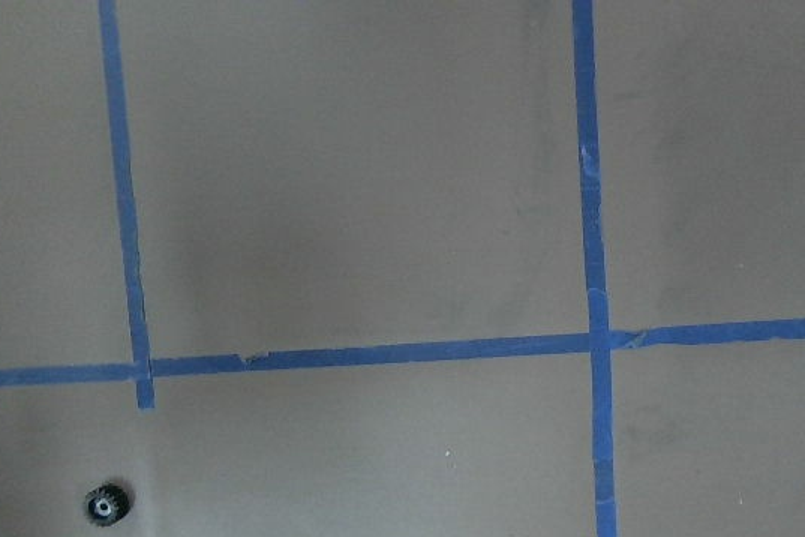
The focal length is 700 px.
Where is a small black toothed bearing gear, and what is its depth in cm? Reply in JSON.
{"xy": [105, 503], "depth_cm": 38.4}
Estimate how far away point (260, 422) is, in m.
0.38
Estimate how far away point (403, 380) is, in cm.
36.8
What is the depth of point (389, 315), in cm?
36.5
